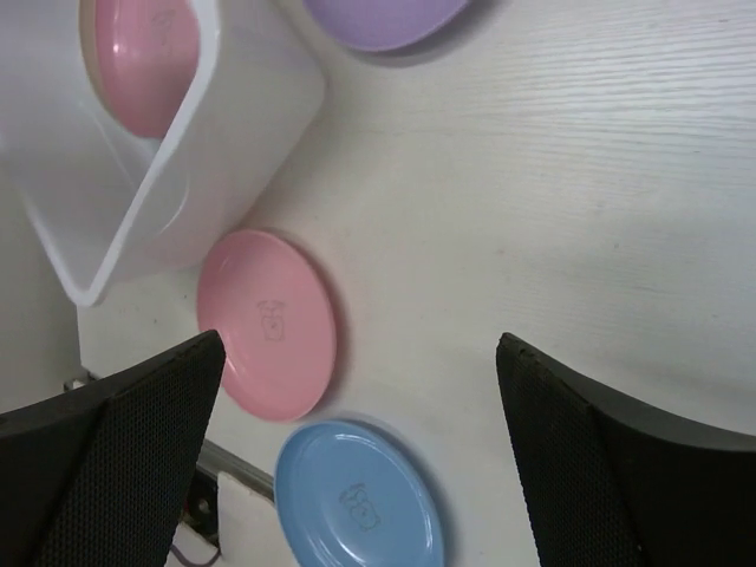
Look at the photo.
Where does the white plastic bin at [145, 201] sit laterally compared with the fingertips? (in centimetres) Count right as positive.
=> -16.9
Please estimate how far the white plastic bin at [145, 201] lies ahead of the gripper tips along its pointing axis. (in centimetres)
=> 18.6
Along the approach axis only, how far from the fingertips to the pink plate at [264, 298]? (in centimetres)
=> 21.8
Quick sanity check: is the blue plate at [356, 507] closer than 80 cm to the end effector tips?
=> yes
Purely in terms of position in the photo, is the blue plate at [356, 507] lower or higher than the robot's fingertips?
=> lower
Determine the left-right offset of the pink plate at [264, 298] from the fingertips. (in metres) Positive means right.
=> -0.115
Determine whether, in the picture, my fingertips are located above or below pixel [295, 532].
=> above
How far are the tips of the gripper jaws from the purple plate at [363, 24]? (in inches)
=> 12.4
